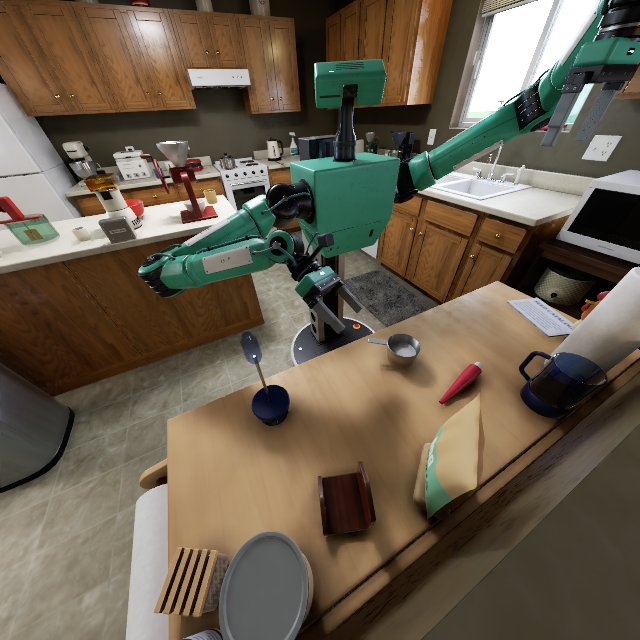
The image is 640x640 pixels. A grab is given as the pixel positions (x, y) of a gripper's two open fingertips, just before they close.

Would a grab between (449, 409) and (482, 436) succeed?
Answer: Yes

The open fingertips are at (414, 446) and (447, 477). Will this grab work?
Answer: No

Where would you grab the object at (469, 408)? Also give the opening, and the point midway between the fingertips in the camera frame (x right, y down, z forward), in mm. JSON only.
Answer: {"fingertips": [[441, 418], [486, 434]], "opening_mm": 56, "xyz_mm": [203, 150, 331]}

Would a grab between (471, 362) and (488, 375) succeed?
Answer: No

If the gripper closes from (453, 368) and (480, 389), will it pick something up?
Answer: Yes

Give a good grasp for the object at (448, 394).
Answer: [[451, 377], [469, 391]]

